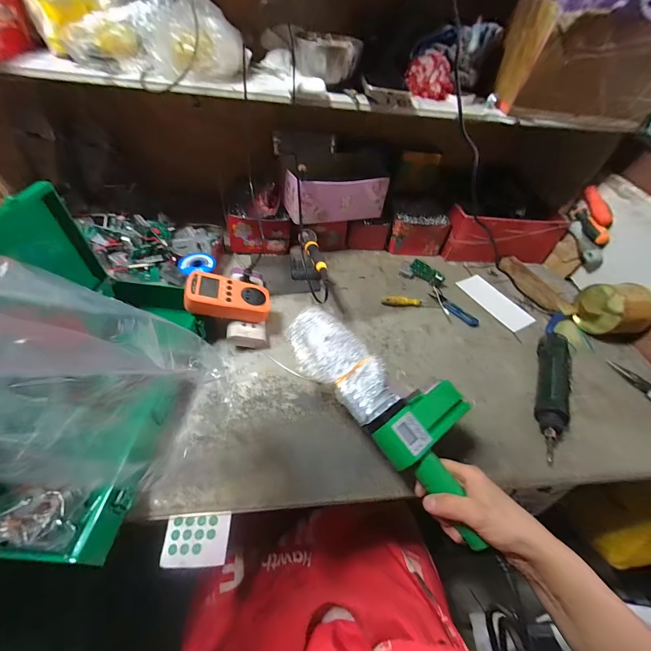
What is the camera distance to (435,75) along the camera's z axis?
49.5 cm

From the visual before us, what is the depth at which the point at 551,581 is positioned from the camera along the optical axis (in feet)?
0.89

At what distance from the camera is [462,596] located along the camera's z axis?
886mm

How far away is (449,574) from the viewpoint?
3.009 feet

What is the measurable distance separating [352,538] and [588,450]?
40.4cm

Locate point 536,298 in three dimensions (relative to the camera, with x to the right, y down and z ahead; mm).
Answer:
(462, -59, 647)

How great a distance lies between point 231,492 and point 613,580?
1.20m

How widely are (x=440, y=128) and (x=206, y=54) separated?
511 millimetres

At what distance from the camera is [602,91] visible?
48.8 centimetres

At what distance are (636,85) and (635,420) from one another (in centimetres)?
53.7

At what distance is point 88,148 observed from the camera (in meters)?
0.62

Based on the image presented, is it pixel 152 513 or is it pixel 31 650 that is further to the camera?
pixel 31 650

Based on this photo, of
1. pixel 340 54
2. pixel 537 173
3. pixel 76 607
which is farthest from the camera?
pixel 76 607

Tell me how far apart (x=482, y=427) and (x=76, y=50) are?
744mm

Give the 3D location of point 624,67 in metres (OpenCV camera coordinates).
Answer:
(0.466, -0.403, 0.460)

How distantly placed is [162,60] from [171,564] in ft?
2.16

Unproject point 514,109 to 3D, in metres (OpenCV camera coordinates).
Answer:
(0.319, -0.366, 0.500)

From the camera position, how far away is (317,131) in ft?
2.26

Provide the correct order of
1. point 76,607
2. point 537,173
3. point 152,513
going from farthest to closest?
point 76,607 → point 537,173 → point 152,513

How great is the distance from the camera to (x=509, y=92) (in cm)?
48.1

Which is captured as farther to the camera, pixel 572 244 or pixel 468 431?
pixel 572 244

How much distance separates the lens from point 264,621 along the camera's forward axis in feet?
1.29
